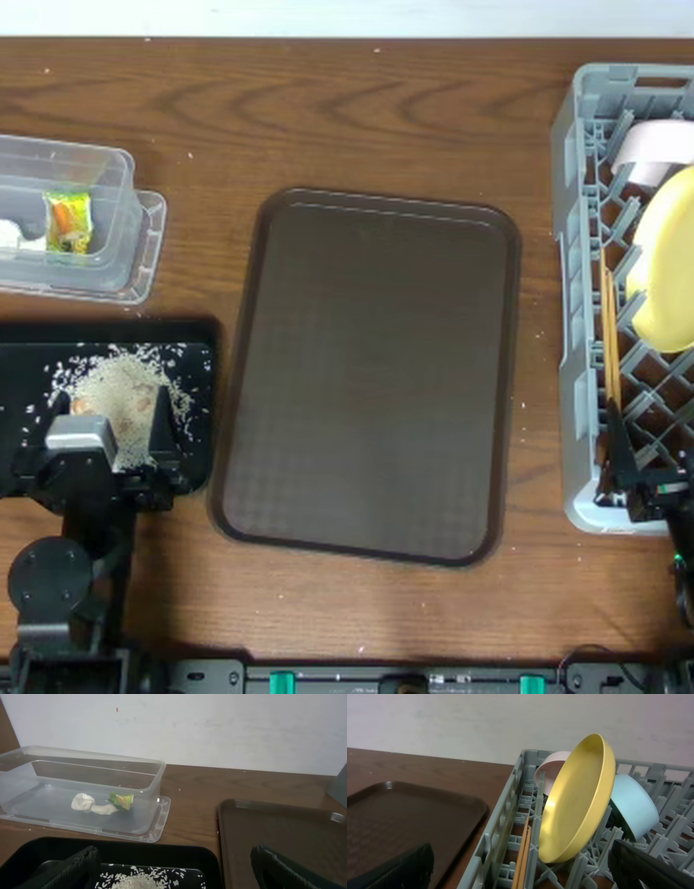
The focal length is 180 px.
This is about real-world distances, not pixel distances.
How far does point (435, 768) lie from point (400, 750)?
0.203 m

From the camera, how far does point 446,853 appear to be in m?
0.292

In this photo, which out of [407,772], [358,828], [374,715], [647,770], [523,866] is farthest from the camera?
[374,715]

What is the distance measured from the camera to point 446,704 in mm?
546

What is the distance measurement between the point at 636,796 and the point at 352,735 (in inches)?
34.97

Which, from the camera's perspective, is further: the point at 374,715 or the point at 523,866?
the point at 374,715

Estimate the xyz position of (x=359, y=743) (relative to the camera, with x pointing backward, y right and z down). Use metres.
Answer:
(-0.649, -0.596, -0.178)

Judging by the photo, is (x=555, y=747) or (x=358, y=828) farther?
(x=555, y=747)

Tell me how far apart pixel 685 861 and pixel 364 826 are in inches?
20.67

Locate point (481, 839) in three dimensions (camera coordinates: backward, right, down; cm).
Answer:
(-19.4, -4.2, 5.2)

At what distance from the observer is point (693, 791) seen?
43.5 cm

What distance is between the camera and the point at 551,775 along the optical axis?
420mm

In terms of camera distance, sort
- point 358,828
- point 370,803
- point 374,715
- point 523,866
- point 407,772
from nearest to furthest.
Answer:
point 523,866
point 358,828
point 370,803
point 407,772
point 374,715

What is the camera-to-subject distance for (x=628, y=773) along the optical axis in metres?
0.468

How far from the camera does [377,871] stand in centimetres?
6.1

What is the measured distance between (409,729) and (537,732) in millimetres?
431

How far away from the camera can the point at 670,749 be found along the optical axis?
1.779 ft

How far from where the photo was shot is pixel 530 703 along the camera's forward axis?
0.521m

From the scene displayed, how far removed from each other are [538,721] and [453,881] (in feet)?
1.546

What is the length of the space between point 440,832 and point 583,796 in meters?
0.258

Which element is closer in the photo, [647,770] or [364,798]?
[364,798]

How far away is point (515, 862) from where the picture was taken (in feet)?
0.940

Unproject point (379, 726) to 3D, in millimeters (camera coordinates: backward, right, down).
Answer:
(-606, -486, -225)
